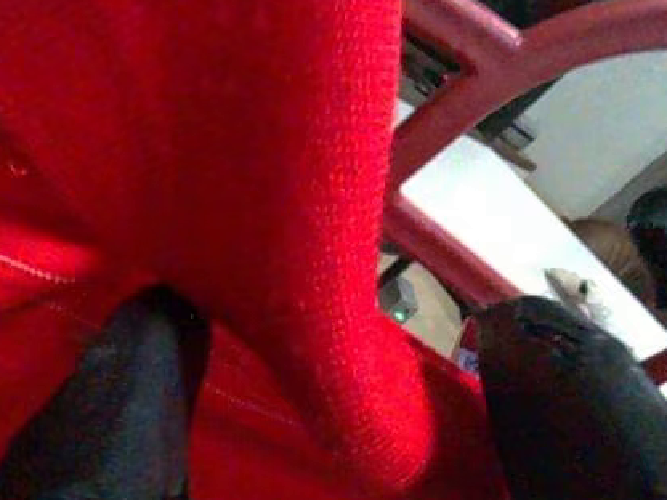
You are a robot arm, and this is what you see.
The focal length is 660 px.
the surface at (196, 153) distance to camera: 7.2 centimeters
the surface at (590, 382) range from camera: 7.1 centimeters
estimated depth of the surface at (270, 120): 6.5 centimeters
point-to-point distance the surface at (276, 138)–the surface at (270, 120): 0.2 centimeters
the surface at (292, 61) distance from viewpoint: 6.3 centimeters
